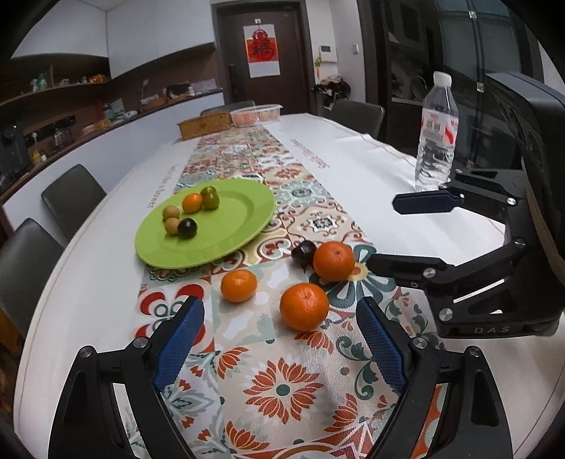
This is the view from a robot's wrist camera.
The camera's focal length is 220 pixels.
Q: Which sits further from the lens, the table near 357,148 or the spot at pixel 293,309?
A: The table near 357,148
Q: Check if the patterned runner near 283,388 is closer to camera than the green plate near 244,212. Yes or no?
A: Yes
Q: What's the z-distance of the spot at pixel 94,245 from the camera?
A: Roughly 314 mm
Q: Does the small orange near 239,285 fall at a range of less than 80 mm from the camera? Yes or no?
A: No
